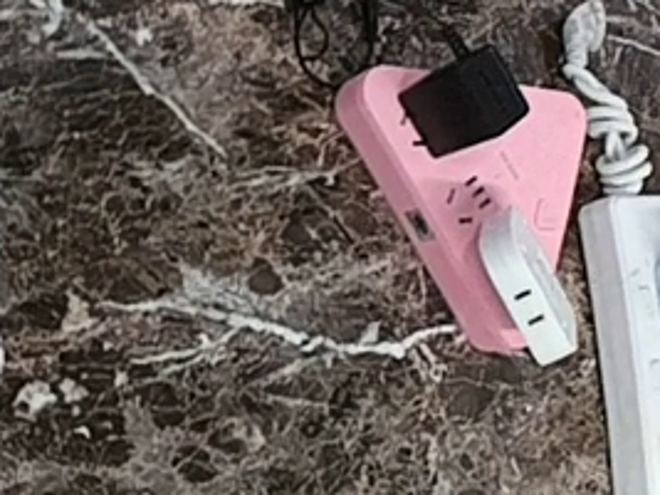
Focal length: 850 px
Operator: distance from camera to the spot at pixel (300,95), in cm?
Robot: 39.4 centimeters
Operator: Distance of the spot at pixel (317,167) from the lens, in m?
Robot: 0.391 meters
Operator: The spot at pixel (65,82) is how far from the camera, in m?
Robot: 0.328 meters
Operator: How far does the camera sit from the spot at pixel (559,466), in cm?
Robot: 44.4 centimeters
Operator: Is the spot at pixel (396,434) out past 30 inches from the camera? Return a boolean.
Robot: false
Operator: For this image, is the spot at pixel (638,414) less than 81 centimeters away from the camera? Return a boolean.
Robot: true
